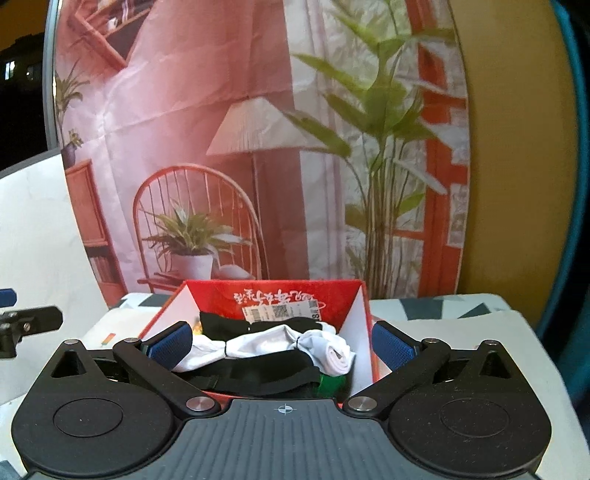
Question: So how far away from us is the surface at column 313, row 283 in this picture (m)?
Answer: 0.433m

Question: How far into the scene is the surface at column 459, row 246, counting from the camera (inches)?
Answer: 23.2in

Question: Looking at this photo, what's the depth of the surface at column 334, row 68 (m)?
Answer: 0.487m

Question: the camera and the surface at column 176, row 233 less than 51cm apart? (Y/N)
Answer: N

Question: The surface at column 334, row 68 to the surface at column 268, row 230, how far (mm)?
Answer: 421mm

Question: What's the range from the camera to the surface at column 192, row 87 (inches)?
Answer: 21.9in

